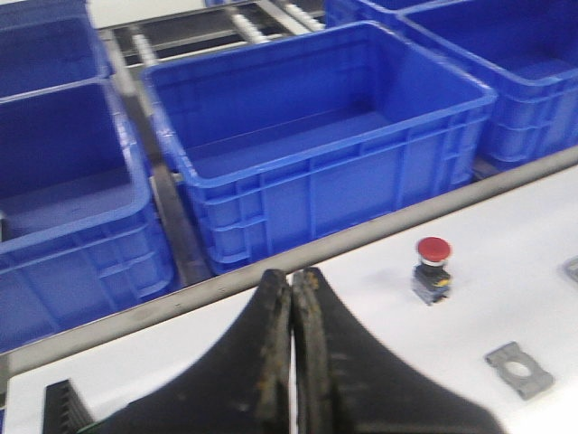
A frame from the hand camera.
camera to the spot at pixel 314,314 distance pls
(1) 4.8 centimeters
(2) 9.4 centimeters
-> 2
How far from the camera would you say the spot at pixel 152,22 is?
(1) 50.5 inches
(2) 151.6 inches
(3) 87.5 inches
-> 1
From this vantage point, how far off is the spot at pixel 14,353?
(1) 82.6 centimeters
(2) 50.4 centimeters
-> 2
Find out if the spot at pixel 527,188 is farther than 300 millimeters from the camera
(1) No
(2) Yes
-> 2
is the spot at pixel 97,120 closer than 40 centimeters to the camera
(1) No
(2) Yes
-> 1
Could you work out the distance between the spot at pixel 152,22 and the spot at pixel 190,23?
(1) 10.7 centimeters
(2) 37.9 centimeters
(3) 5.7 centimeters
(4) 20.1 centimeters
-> 1
